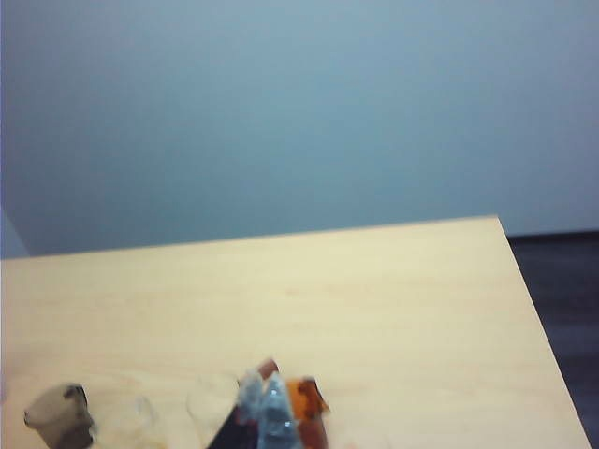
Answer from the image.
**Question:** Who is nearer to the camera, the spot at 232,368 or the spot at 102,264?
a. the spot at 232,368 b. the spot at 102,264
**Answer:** a

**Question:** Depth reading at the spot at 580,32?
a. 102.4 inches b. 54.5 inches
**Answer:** b

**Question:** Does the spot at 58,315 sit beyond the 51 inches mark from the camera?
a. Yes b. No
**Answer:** b

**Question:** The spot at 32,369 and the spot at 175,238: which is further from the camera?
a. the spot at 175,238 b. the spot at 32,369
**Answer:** a

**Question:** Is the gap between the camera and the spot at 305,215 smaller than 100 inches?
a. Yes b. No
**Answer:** a

